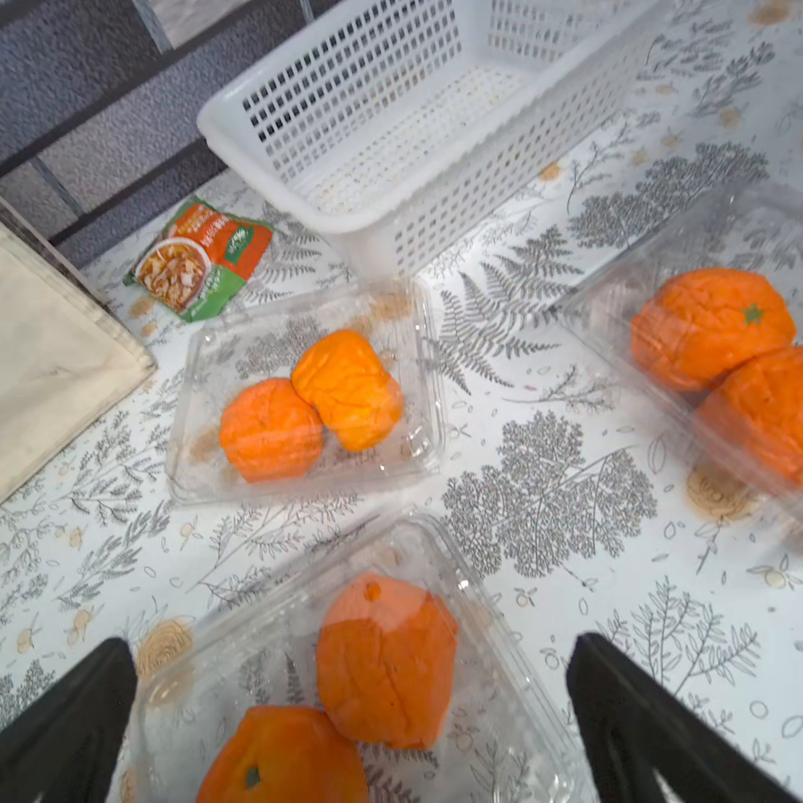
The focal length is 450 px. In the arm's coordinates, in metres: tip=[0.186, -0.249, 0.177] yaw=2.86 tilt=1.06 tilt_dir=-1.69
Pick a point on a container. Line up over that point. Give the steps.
Container: pixel (506, 754)
Where the gripper would land: (422, 680)
Gap right in the image ≈ 0.029 m
Gap up in the image ≈ -0.026 m
Image right, in the arm's axes = (cos(yaw), sin(yaw)) = (cos(2.86), sin(2.86)) = (-0.961, 0.278)
Image up, in the arm's axes = (-sin(yaw), cos(yaw)) = (-0.278, -0.961)
Move = gap right · image right + gap up · image up = 0.029 · (-0.961, 0.278) + (-0.026) · (-0.278, -0.961) = (-0.021, 0.033) m
New position = tip + move = (0.186, -0.249) + (-0.021, 0.033) = (0.165, -0.216) m
Length of the move = √((-0.021)² + 0.033²) = 0.039 m
Lined up already (within 0.02 m)? 0.039 ≥ 0.02, so no
